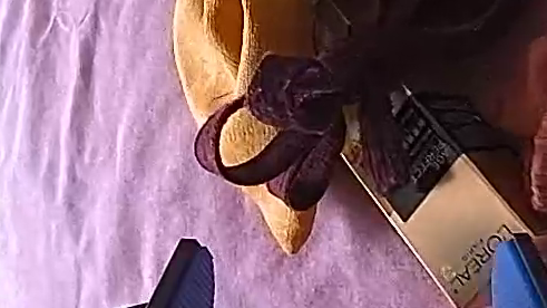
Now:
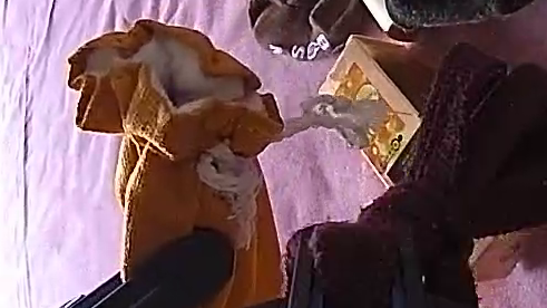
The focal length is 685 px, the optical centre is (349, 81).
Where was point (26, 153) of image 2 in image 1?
out of view
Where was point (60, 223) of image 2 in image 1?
out of view
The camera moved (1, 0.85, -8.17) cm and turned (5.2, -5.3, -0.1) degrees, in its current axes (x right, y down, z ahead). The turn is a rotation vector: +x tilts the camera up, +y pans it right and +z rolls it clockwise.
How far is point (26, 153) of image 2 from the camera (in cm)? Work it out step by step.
Match in image 1: out of view, so can't triangulate
Depth ≈ 74.9 cm
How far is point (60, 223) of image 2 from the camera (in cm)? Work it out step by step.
Match in image 1: out of view, so can't triangulate
Depth ≈ 65.5 cm
